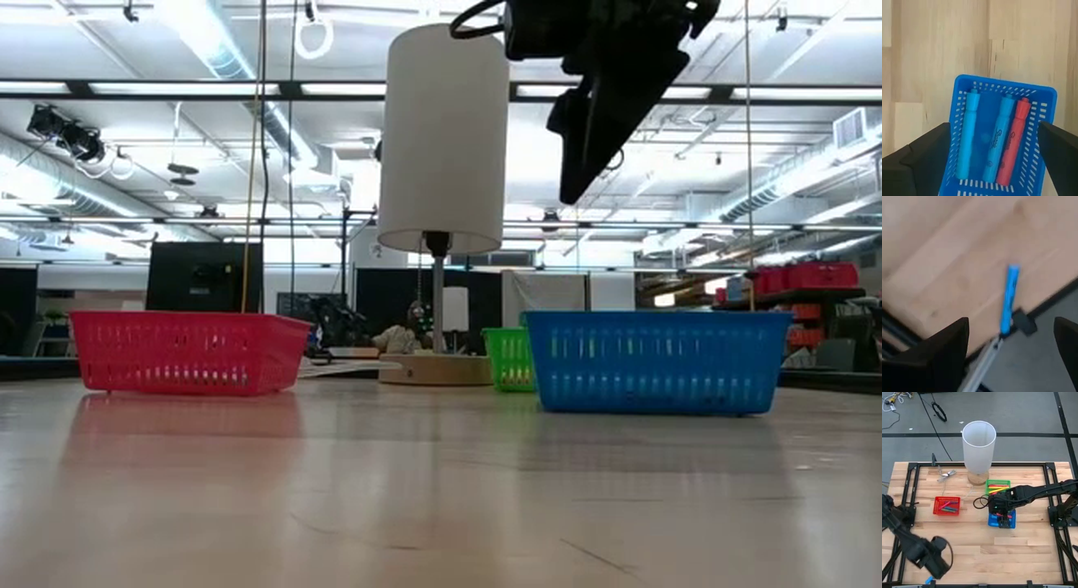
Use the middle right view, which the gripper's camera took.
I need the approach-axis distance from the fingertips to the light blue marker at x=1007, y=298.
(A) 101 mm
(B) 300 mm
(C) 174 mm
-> (C)
